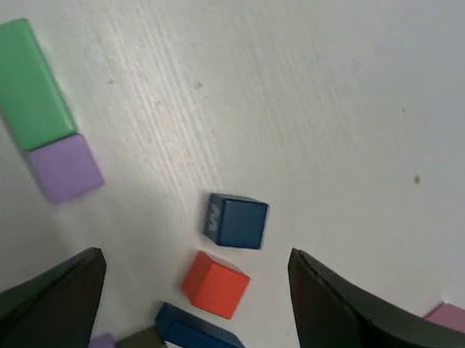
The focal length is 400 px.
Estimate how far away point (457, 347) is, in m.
0.060
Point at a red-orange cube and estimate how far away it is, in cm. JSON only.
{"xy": [215, 285], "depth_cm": 24.0}
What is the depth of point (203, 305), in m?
0.240
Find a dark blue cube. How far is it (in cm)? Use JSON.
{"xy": [236, 218], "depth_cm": 23.7}
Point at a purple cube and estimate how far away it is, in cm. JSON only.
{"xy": [63, 164], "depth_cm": 20.3}
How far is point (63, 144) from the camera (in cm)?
20.2
